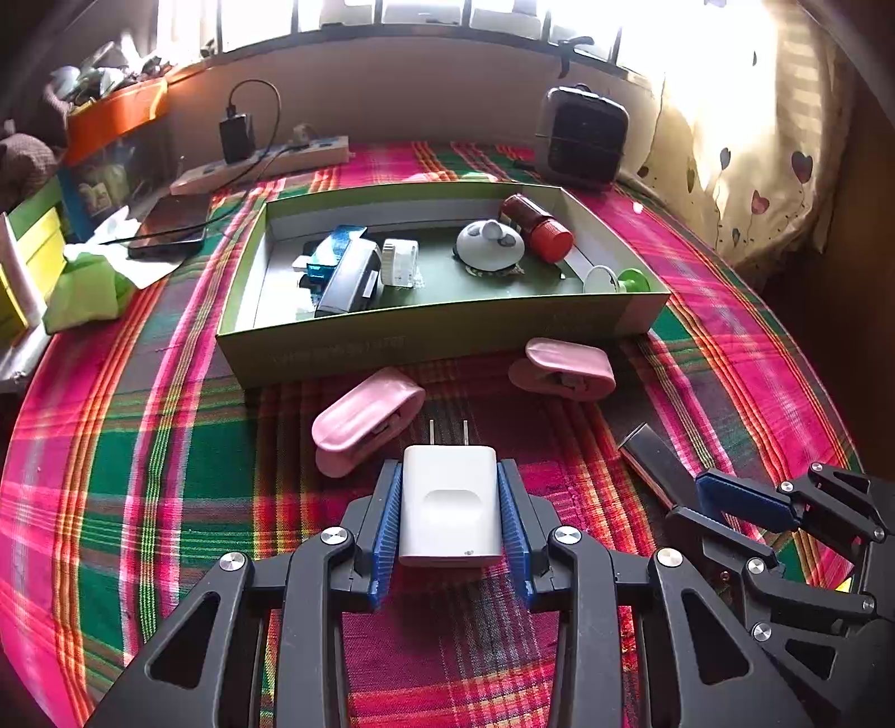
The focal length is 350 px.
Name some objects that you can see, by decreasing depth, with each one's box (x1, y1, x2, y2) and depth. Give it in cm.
1. white power strip: [169, 137, 350, 195]; 34.4 cm
2. black charger: [219, 103, 256, 165]; 29.0 cm
3. red-capped brown bottle: [500, 194, 574, 263]; 20.8 cm
4. white computer mouse: [455, 220, 525, 272]; 20.8 cm
5. green plastic suction cup: [618, 268, 651, 293]; 18.5 cm
6. pink plastic clip: [508, 338, 616, 402]; 14.1 cm
7. green cardboard box: [217, 181, 670, 388]; 12.3 cm
8. pink plastic clip: [312, 367, 425, 478]; 12.1 cm

